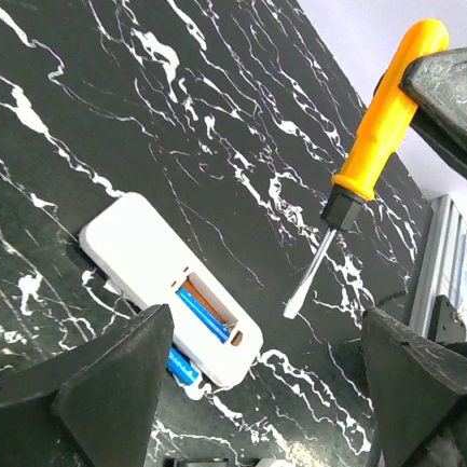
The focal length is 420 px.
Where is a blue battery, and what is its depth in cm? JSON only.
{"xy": [179, 366], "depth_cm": 24.7}
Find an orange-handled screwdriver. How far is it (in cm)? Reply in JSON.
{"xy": [390, 112], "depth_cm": 16.5}
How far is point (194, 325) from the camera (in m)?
0.248
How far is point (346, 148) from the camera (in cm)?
48.3
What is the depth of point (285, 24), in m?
0.464
